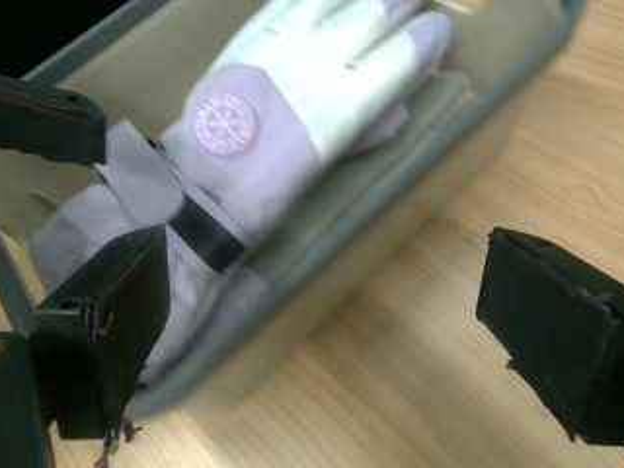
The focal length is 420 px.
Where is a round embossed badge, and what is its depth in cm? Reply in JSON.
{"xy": [223, 116], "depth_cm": 19.7}
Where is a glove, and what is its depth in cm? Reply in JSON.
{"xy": [324, 61], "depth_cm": 19.6}
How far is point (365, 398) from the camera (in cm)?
19.8
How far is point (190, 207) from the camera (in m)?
0.18
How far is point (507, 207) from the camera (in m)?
0.23
